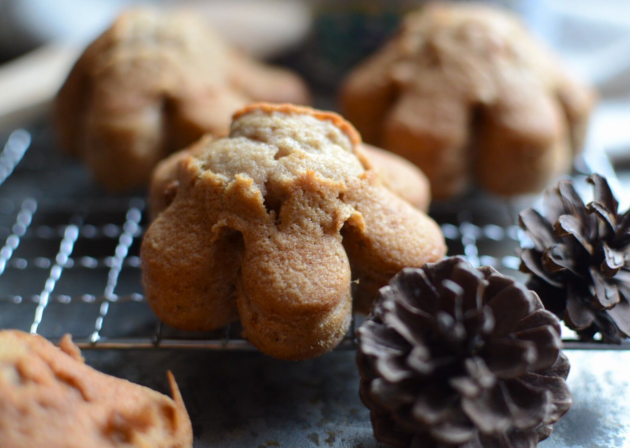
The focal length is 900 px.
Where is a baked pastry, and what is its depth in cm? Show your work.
Location: (280, 232)
Edges: (143, 262), (421, 212)
Size in the image = √((421 - 143)² + (262 - 212)²) = 282 px
Real size ≈ 7.2 cm
Distance from the camera = focal length · real size / size in the image = 900 · 7.2 / 282 = 23.0 cm
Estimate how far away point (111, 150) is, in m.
0.295
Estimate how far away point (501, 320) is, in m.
0.208
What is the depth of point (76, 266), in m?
0.288
